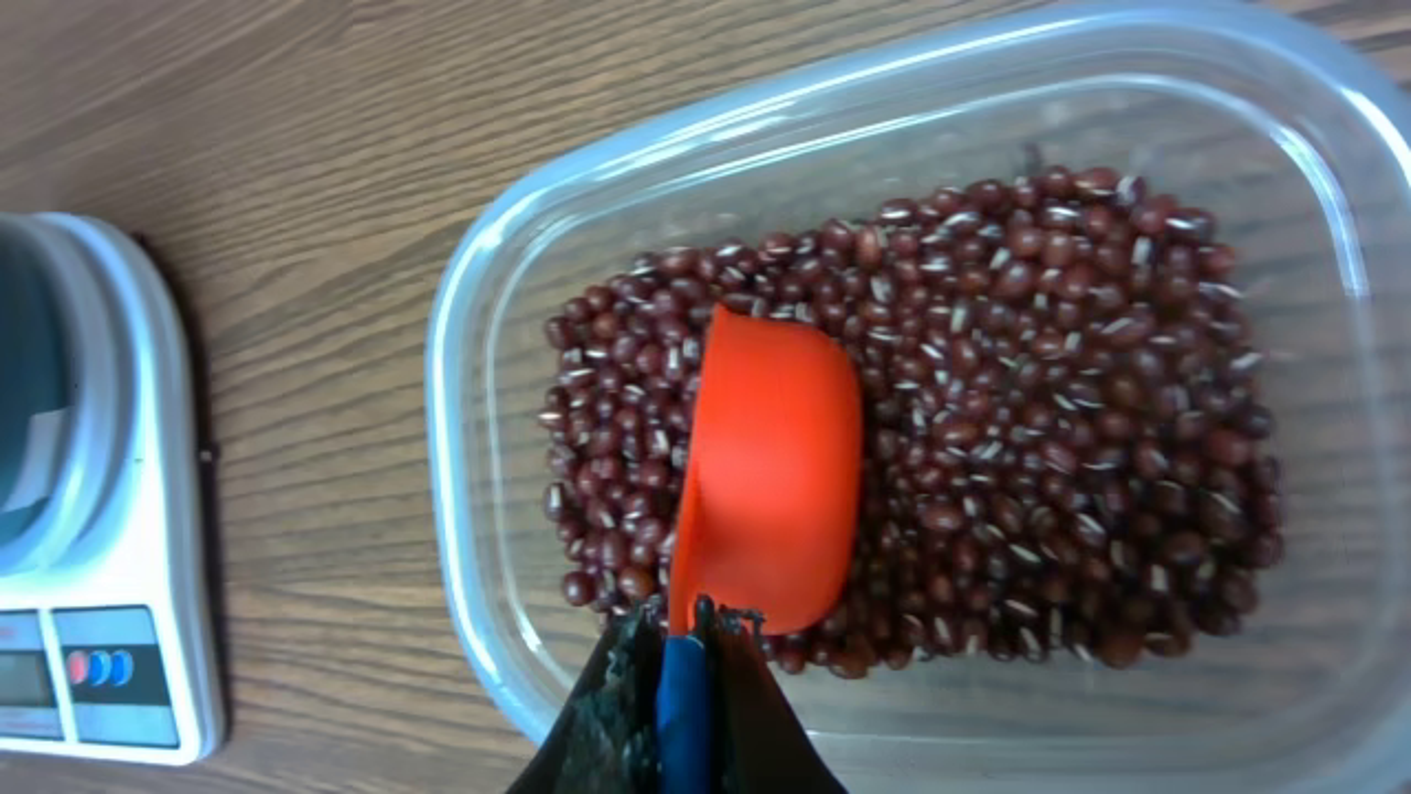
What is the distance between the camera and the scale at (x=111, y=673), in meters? about 0.27 m
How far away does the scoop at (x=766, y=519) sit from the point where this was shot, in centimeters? about 12 cm
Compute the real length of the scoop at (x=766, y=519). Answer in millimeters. about 54 mm
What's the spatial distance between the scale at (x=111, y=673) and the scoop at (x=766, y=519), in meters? about 0.29 m
